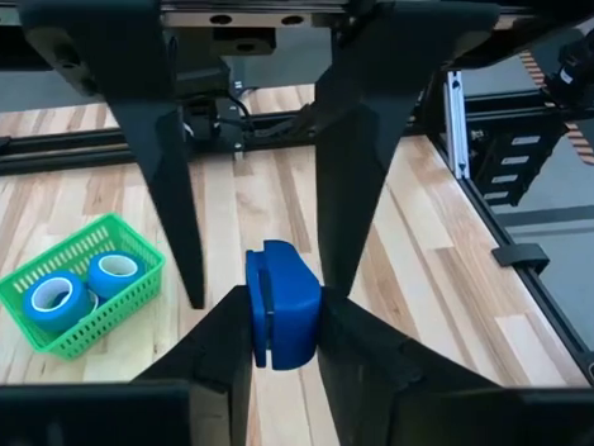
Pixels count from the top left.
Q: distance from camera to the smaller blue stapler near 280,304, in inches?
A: 3.5 inches
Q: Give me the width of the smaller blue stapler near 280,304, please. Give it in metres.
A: 0.016 metres
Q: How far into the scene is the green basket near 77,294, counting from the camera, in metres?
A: 0.427 metres
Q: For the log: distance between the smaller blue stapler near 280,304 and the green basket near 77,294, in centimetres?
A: 38.9 centimetres
